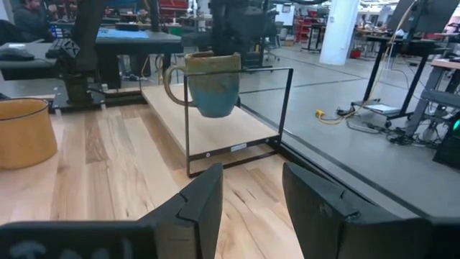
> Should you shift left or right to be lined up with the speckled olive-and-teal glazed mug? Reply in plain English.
Left, I think.
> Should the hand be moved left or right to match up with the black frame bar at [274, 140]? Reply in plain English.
Right, judging by the image.
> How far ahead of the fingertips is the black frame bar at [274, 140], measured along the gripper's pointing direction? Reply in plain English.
Around 35.5 cm to go.
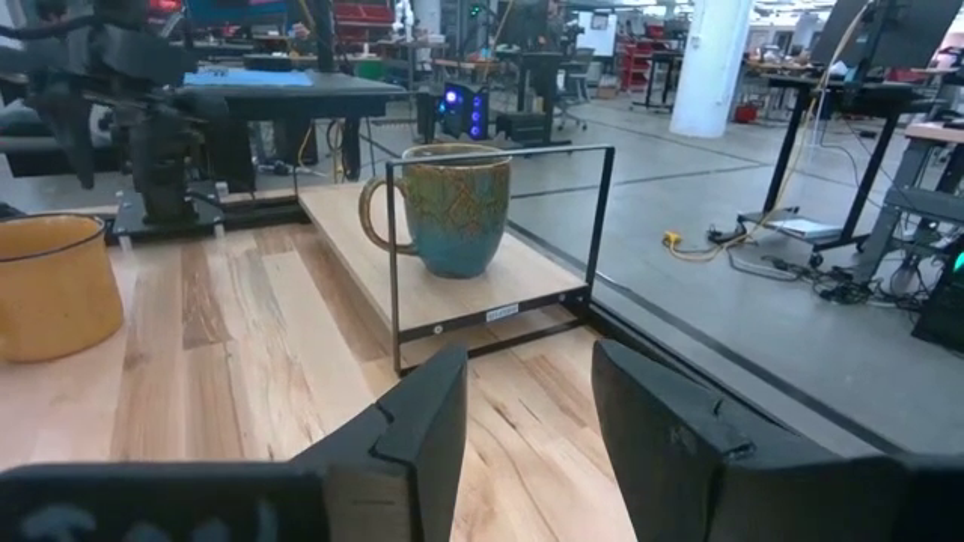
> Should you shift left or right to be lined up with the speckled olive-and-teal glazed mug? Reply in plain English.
Left, I think.
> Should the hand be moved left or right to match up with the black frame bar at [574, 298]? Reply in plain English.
Right, judging by the image.
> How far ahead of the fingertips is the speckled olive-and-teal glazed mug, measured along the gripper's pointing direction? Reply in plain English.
Around 32.3 cm to go.
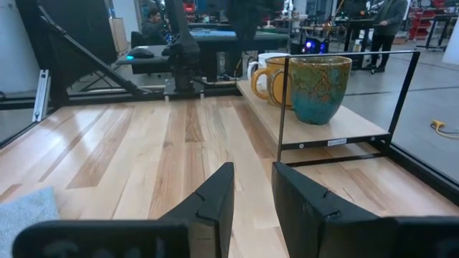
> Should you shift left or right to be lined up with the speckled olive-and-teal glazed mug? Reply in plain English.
Right, I think.
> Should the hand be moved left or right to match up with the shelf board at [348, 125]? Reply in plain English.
Right, judging by the image.
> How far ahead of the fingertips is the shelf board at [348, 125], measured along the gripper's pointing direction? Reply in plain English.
Around 31.3 cm to go.
